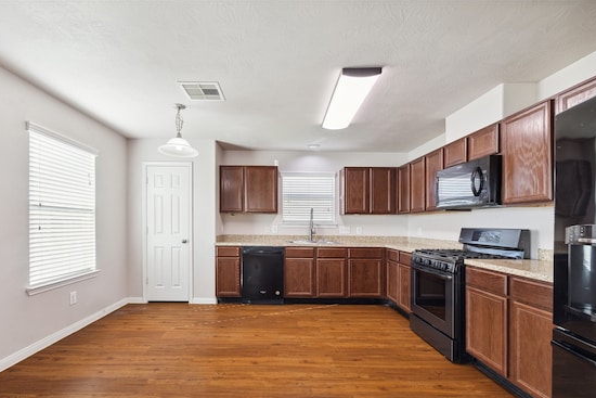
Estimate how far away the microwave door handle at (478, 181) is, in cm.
246.7
